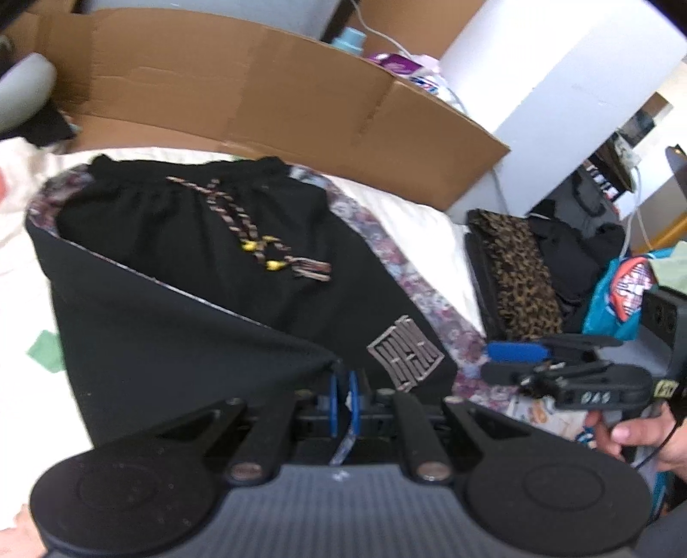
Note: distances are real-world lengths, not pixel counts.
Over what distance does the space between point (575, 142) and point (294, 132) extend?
1.809ft

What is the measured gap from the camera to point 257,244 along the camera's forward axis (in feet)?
1.174

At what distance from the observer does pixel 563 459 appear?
54 millimetres

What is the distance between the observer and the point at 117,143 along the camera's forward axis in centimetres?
37.8

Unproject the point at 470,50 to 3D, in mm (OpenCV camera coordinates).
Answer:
(285, -557, 493)

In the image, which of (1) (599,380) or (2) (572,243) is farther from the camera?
(2) (572,243)

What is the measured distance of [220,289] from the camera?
1.037 feet

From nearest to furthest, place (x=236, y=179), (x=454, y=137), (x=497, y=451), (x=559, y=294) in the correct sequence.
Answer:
(x=497, y=451) → (x=236, y=179) → (x=454, y=137) → (x=559, y=294)

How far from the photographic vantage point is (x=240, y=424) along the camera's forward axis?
0.283 feet

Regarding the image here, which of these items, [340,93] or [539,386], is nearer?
[539,386]

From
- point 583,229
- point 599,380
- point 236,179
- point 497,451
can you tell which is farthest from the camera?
point 583,229

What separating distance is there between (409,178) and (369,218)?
14.6 cm

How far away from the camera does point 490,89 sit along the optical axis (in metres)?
0.452

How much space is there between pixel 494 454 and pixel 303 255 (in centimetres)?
35.8

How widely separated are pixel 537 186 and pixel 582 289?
25.6 cm

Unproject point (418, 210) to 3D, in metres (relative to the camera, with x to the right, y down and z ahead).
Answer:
(0.141, -0.166, 0.556)

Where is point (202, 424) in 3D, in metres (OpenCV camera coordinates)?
(-0.041, 0.037, 0.082)

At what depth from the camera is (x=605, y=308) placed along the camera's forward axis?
50.0 centimetres

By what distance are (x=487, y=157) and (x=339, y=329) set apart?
398 mm

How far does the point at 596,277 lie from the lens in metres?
0.557

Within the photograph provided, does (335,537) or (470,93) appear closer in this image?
(335,537)

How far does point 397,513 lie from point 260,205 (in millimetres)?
406

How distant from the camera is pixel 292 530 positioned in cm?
4.3
